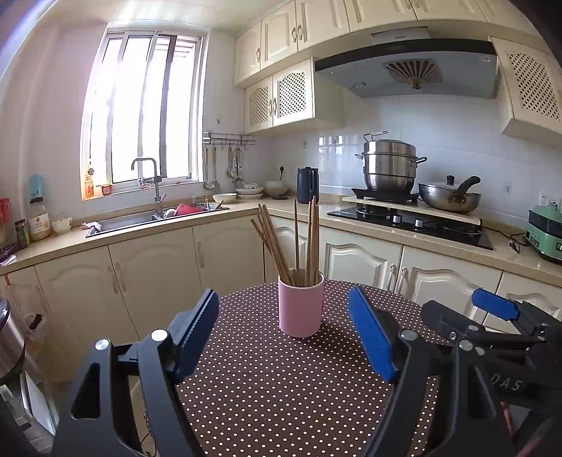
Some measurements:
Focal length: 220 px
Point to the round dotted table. (281, 397)
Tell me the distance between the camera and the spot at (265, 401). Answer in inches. I'd say 9.4 inches.
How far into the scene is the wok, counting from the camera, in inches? The camera is 25.9 inches from the wok.
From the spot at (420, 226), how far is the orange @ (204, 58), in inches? I don't see an orange.
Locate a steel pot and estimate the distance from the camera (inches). (390, 169), 34.7 inches
